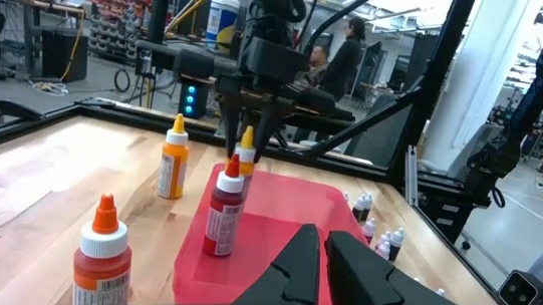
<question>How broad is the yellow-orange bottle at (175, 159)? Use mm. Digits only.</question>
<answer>36</answer>
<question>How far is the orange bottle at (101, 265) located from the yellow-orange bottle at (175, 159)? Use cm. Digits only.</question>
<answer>25.8</answer>
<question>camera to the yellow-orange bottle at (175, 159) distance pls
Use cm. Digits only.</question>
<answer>46.7</answer>
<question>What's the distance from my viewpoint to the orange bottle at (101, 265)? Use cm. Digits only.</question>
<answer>22.9</answer>
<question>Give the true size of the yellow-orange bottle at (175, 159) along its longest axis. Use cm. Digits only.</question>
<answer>12.9</answer>
